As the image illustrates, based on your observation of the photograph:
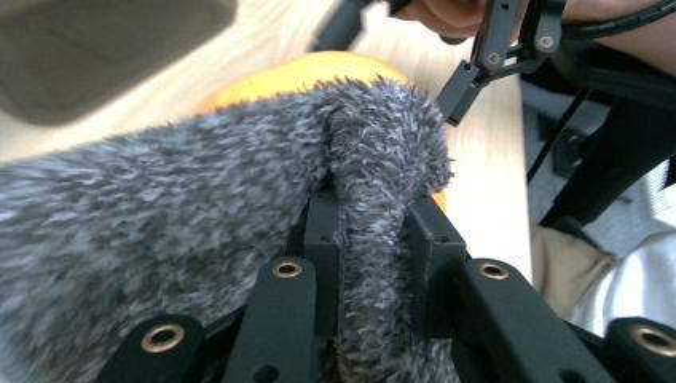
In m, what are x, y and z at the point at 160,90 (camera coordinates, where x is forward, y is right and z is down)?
(0.252, -0.130, -0.074)

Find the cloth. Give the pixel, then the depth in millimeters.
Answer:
(200,200), 94 millimeters

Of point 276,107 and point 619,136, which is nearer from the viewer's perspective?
point 276,107

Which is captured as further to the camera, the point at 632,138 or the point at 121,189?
the point at 632,138

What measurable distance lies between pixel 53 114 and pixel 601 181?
1.878 ft

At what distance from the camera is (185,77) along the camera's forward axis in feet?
0.86

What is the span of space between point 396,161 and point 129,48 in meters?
0.26

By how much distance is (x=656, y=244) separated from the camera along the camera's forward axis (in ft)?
1.09

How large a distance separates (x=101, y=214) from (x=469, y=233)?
210 mm

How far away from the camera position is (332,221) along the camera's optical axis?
8.5 cm

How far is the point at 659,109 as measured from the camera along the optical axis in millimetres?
356

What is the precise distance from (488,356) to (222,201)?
0.08 meters

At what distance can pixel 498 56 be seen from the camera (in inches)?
5.54

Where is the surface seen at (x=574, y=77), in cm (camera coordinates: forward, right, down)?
(29.8, 20.6, -10.0)

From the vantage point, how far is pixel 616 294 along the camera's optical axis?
306mm

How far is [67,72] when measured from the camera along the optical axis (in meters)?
0.23

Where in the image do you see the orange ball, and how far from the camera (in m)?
[319, 72], 0.155 m

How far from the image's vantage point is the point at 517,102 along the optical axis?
326 mm

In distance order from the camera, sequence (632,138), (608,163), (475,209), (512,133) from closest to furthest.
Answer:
(475,209) → (512,133) → (632,138) → (608,163)
